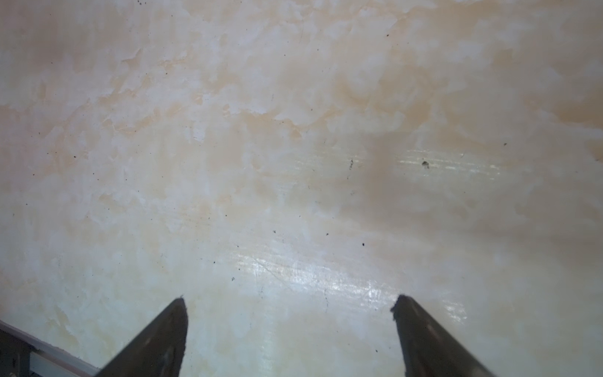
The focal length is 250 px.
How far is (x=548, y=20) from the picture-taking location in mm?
136

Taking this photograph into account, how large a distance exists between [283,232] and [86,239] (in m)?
0.225

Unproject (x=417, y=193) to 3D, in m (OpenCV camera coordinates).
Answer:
(0.074, 0.002, 0.163)

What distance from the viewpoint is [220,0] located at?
7.45 inches

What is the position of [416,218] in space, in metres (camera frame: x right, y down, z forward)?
(0.074, 0.017, 0.165)

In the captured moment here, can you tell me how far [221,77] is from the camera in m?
0.195

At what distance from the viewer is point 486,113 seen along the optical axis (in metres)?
0.148

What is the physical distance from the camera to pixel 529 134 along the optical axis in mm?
144

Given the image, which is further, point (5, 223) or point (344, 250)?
point (5, 223)

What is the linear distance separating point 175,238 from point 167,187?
43 mm

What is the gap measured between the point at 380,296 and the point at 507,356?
0.074 metres

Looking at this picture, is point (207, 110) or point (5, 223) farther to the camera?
point (5, 223)

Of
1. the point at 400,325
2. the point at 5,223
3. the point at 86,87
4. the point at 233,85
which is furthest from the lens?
the point at 5,223

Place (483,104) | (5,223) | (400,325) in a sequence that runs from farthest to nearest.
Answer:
(5,223)
(483,104)
(400,325)

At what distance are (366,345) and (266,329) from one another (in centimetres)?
7.5

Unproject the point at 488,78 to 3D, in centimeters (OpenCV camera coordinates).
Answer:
(10.9, -6.1, 14.6)

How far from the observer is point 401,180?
0.165m

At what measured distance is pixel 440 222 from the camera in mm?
161

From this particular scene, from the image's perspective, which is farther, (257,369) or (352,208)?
(257,369)

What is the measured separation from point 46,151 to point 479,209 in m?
0.412

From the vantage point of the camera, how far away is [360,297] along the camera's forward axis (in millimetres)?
180

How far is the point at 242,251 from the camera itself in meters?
0.204

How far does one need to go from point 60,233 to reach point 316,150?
0.303 metres
